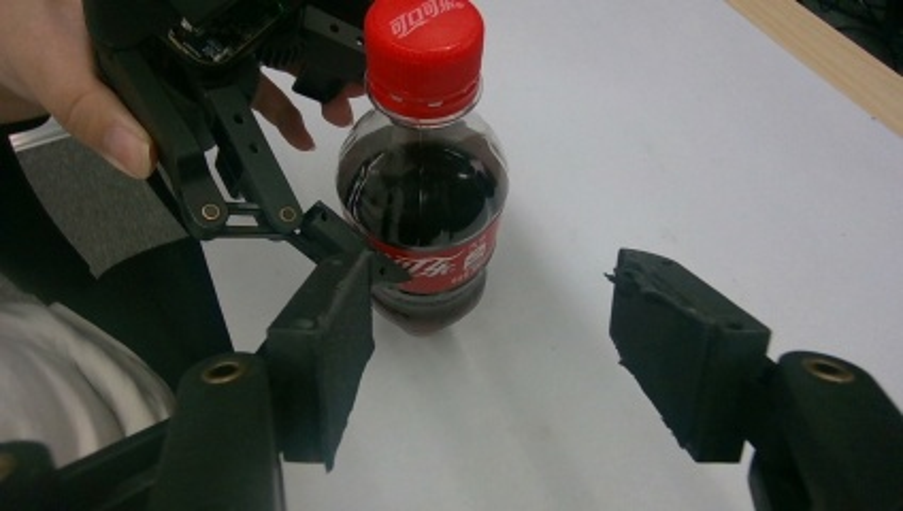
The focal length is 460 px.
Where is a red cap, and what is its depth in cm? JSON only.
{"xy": [422, 33], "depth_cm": 11.2}
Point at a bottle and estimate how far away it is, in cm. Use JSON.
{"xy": [422, 182], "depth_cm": 14.5}
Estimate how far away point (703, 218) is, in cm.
31.5
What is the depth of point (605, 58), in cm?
38.8
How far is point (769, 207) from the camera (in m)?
0.320
